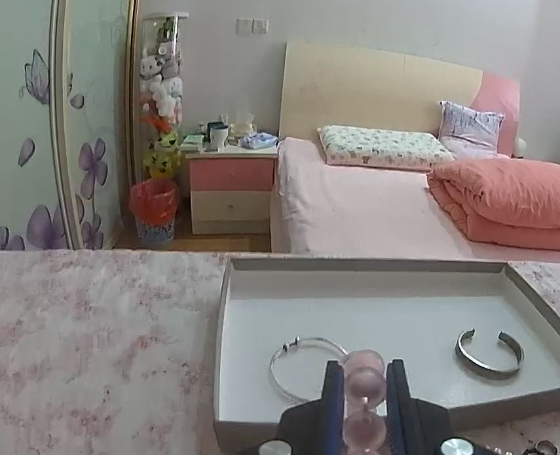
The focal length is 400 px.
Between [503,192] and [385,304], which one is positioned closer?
[385,304]

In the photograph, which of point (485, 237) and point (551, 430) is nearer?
point (551, 430)

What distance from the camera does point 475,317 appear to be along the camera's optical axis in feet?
1.268

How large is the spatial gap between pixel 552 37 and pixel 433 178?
1663 millimetres

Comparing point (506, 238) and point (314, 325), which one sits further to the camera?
point (506, 238)

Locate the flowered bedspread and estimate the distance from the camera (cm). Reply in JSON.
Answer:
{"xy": [40, 405], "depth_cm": 26.7}

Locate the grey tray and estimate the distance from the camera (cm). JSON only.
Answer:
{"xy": [410, 317], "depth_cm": 38.6}

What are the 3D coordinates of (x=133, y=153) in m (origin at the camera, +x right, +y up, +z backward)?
(-0.897, 0.455, -2.298)

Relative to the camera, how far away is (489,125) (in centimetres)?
217.2

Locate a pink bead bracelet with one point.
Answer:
[364, 428]

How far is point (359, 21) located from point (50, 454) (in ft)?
7.853

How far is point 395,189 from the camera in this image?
5.530 ft

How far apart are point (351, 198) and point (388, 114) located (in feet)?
3.098

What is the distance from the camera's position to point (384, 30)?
212.3 centimetres

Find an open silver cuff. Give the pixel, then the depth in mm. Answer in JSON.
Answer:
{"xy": [488, 356], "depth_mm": 331}

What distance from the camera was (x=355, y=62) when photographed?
2.149m

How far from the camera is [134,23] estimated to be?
2011mm

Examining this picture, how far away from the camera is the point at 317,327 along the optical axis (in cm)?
37.2

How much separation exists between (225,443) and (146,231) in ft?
6.405

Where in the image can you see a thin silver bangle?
(295, 366)

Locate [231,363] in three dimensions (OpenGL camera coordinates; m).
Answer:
(-0.044, -0.112, -0.325)

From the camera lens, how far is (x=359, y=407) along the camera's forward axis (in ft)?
0.370
